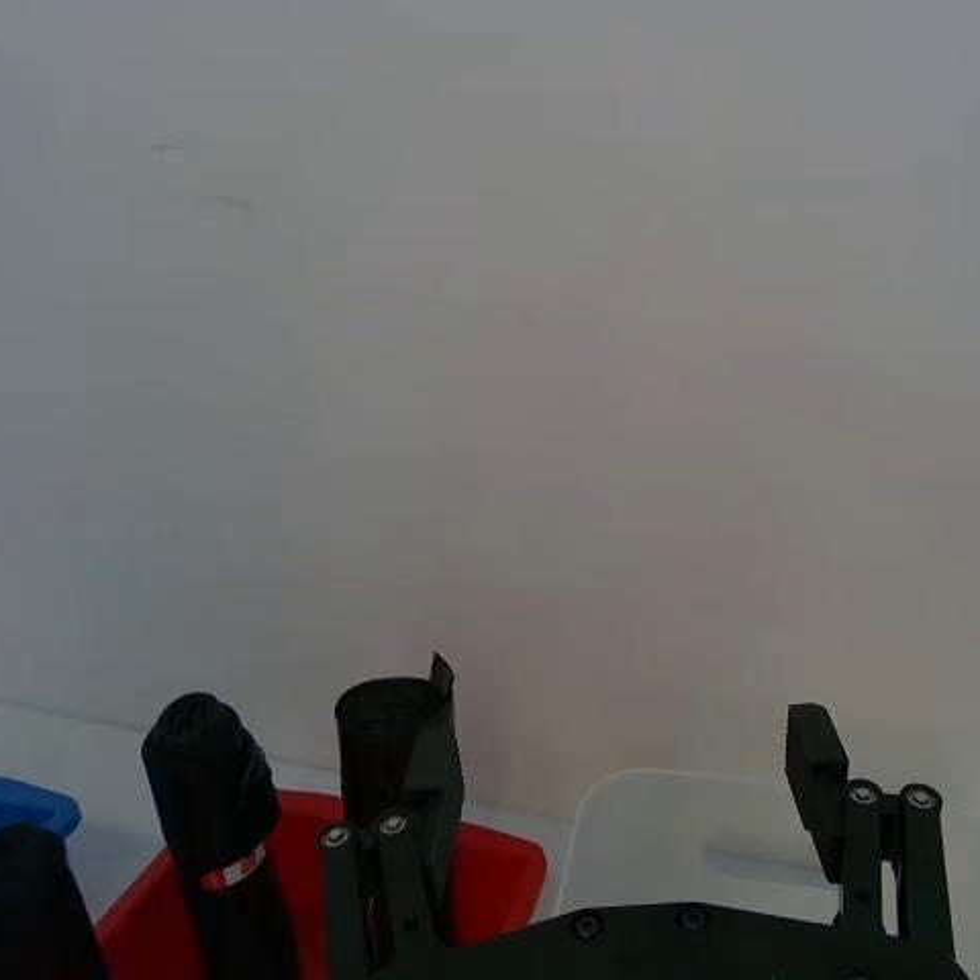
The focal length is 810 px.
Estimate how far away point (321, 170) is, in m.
0.37
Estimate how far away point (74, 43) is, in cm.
37.5
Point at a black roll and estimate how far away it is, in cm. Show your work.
Location: (207, 770)
Opposite edges: (171, 855), (271, 827)
Span in pixels = √((271 − 171)² + (855 − 827)²) = 104 px
Physical span ≈ 4.2 cm
Depth = focal length × physical span / span in pixels = 810 × 4.2 / 104 = 32.7 cm
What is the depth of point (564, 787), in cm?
49.0
